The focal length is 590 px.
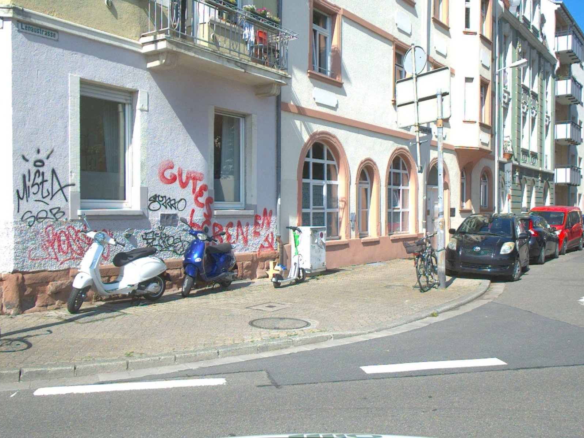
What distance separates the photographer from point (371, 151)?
17.5 metres

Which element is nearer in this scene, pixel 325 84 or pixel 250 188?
pixel 250 188

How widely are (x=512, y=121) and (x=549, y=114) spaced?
927cm

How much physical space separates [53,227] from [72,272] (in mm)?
876

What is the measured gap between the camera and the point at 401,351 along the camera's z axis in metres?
6.75

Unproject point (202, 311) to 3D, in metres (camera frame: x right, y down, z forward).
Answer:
(-1.37, 1.35, 9.03)

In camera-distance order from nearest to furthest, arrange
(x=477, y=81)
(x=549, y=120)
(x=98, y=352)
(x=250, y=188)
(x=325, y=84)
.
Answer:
(x=98, y=352) < (x=250, y=188) < (x=325, y=84) < (x=477, y=81) < (x=549, y=120)

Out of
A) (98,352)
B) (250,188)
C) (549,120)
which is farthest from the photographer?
(549,120)

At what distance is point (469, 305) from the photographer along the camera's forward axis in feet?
33.9

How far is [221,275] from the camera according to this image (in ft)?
36.6

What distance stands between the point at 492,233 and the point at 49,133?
10.2 meters

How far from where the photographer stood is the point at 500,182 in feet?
94.0

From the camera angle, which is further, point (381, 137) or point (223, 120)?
point (381, 137)

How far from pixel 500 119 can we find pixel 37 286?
81.9ft

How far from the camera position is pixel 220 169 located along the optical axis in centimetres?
1473

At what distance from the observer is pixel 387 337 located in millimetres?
7673

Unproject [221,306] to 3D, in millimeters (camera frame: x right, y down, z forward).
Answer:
(-1150, 1358, 9608)

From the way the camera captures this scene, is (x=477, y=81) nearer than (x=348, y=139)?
No

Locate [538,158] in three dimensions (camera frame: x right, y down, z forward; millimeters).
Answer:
(14794, -3476, 35114)

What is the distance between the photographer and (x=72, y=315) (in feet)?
30.1

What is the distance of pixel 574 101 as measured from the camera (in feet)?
132

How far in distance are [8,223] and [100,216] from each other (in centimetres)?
151

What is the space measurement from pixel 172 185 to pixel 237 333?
4.26 metres
